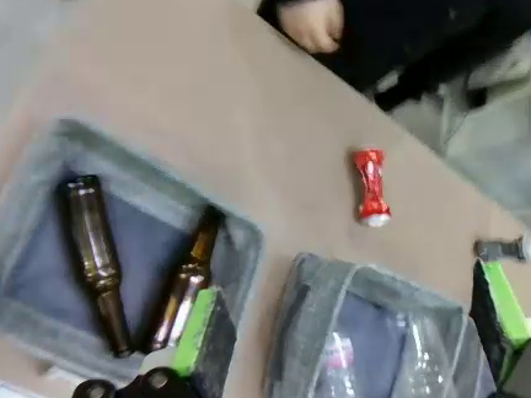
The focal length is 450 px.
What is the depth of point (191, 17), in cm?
59.1
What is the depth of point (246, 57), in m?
0.641
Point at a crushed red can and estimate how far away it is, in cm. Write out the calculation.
Pixel: (373, 209)
Endpoints: (369, 148), (375, 226)
Size in pixels = √((375 - 369)² + (226 - 148)²) = 78 px
Actual size ≈ 12.3 cm
Distance = focal length × actual size / size in pixels = 450 × 12.3 / 78 = 71.0 cm
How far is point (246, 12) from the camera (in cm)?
65.8
